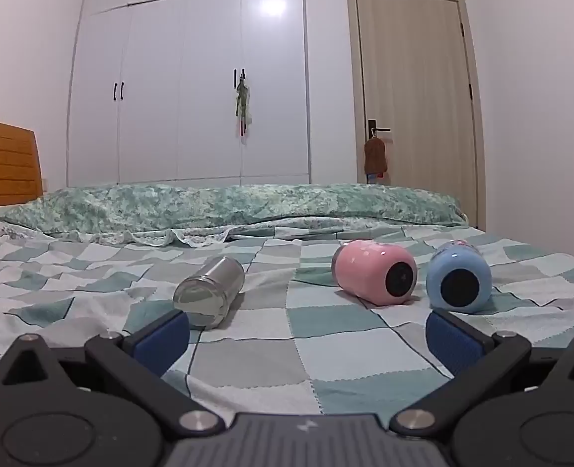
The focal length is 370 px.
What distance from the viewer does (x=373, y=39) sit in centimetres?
223.0

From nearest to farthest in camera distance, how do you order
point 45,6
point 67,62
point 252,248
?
1. point 252,248
2. point 45,6
3. point 67,62

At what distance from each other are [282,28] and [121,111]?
1229 millimetres

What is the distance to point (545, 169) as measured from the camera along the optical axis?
67.26 inches

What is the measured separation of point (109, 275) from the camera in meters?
0.667

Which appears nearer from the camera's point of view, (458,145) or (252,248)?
(252,248)

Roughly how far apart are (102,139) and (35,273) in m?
1.947

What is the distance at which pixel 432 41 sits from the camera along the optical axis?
2.226 meters

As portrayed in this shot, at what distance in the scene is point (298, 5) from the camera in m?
2.207

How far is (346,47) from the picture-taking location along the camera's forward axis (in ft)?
7.344

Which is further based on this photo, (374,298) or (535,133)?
(535,133)

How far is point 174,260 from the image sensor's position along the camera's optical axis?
32.85 inches

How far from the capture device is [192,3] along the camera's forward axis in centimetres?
220.0

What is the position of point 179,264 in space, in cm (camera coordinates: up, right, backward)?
(-6.5, -22.2, -74.5)

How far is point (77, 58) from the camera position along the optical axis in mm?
2241

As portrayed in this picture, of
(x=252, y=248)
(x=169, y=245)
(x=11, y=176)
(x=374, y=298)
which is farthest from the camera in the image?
(x=11, y=176)

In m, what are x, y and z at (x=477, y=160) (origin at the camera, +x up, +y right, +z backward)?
(0.500, 1.322, -2.312)

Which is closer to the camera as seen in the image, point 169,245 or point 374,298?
point 374,298

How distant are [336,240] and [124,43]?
7.356ft

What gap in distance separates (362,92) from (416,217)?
1422 millimetres

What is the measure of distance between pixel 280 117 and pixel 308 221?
1.376m

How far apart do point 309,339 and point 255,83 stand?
2.189 metres

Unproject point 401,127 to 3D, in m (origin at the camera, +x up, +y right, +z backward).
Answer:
(0.698, 0.751, -2.293)
